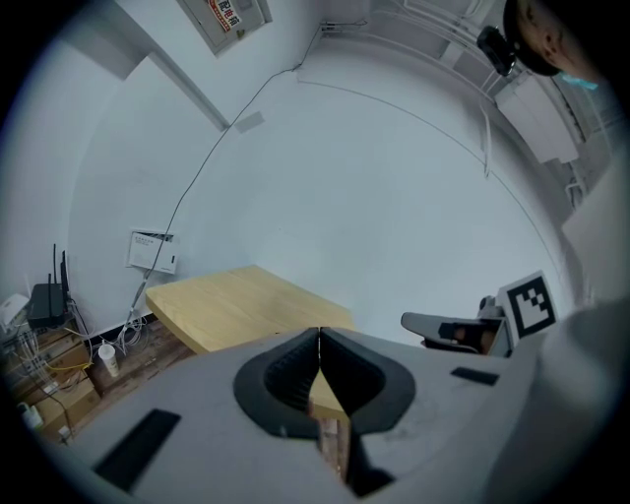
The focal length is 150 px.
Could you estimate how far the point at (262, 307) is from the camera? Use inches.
~17.5 in.
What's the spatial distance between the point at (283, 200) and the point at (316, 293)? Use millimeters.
~550 mm.
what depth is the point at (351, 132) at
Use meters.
~0.749 m.
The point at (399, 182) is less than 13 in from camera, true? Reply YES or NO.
NO.
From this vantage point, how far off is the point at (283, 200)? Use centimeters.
~79.2 cm.
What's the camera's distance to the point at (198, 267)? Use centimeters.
~85.0 cm.
